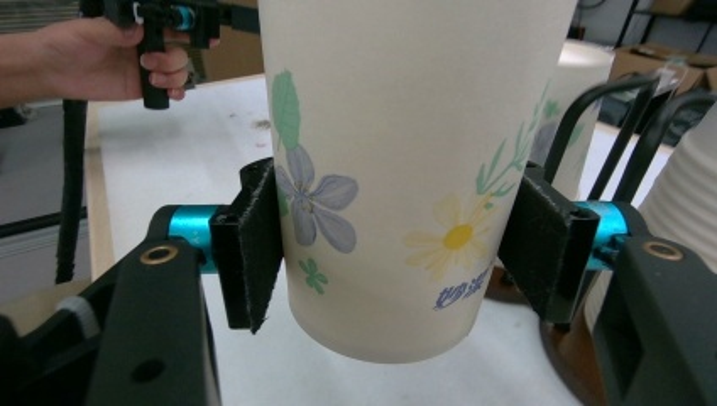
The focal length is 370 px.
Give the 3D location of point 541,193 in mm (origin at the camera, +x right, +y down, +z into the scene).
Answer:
(40, -2, 80)

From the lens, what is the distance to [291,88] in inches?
2.61

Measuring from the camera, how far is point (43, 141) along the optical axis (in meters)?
1.789

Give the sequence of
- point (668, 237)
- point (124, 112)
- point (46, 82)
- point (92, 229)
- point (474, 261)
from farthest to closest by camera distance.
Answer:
1. point (124, 112)
2. point (46, 82)
3. point (92, 229)
4. point (668, 237)
5. point (474, 261)

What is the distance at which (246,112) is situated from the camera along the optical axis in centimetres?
46.9

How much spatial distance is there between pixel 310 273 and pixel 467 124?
49mm

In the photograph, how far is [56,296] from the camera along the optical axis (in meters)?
0.350

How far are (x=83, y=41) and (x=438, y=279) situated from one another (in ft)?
1.252

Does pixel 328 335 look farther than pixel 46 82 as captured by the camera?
No

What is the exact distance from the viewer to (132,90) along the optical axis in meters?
0.362

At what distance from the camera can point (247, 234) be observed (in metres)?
0.074

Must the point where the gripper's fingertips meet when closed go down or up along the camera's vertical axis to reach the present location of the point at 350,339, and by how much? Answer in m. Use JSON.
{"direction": "down", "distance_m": 0.026}

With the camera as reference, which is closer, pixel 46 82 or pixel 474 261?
pixel 474 261

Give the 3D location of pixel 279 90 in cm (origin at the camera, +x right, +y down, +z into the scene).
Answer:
(-1.5, -2.1, 6.9)

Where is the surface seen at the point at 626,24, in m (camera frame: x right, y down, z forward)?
(1.975, -1.310, 2.685)

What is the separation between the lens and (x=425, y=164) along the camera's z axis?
0.213 feet

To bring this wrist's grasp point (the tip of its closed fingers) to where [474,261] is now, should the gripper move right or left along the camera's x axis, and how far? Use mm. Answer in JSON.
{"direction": "right", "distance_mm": 17}

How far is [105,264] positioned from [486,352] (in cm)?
24.9

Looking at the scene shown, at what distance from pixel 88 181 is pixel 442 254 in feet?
1.222

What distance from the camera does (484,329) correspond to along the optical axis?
208 mm

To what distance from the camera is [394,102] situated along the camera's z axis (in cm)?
5.9

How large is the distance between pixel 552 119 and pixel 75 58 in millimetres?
389

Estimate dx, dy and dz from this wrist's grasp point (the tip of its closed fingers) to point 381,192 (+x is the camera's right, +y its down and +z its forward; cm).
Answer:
(-0.5, -0.8, -4.4)

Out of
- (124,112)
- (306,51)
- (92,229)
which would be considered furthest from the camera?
(124,112)

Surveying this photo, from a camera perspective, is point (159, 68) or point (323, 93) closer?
point (323, 93)

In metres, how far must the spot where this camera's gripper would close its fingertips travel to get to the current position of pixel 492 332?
0.133

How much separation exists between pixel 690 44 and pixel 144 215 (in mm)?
3394
